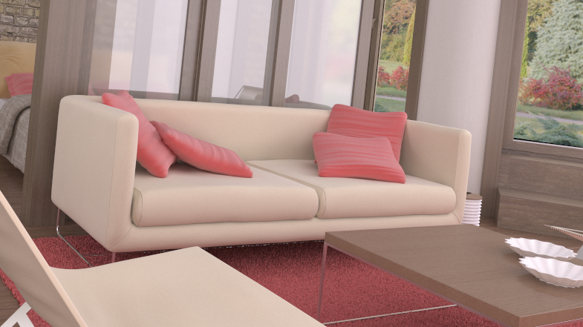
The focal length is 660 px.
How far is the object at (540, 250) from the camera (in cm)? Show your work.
Opposite edges: (508, 245), (572, 250)
Physical span: about 24.3 cm
Span in pixels = sqrt((572 - 508)^2 + (250 - 245)^2) = 64 px
Distance from the camera = focal length * physical span / span in pixels = 660 * 24.3 / 64 = 250.6 cm
